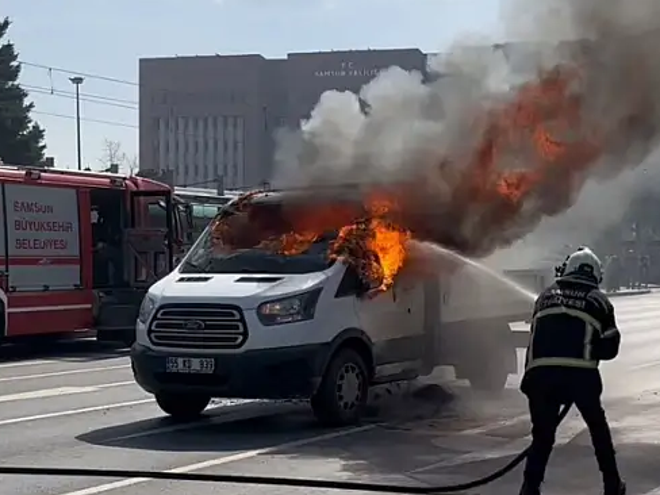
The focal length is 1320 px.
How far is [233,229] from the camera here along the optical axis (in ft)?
42.8

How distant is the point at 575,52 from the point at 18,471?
795 cm

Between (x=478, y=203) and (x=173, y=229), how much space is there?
32.9 ft

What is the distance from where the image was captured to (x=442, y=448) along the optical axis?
10642 millimetres

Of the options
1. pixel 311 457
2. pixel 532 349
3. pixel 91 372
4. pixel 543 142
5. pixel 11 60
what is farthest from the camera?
pixel 11 60

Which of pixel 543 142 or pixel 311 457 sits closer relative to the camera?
pixel 311 457

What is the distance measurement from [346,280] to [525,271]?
12.6 ft

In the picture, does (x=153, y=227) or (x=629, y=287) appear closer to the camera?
(x=153, y=227)

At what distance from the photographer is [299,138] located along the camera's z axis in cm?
1456

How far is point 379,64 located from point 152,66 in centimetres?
1401

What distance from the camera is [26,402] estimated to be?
46.7 feet

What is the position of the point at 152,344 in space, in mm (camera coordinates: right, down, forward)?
(-1570, 859, 11756)

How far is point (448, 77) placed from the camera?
14850 millimetres

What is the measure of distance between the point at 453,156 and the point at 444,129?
1.38ft

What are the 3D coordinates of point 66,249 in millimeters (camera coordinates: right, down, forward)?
(-4172, 39, 21261)

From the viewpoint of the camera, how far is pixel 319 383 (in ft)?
37.9

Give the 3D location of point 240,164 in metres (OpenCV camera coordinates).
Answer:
(-3.66, -3.39, 54.39)

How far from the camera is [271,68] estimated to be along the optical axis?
71898mm

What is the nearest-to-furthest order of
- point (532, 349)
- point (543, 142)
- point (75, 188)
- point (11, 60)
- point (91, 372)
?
point (532, 349)
point (543, 142)
point (91, 372)
point (75, 188)
point (11, 60)

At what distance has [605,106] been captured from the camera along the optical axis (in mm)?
14453

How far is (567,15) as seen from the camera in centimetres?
1468

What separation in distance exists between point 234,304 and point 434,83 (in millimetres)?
4618

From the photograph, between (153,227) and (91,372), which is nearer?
(91,372)
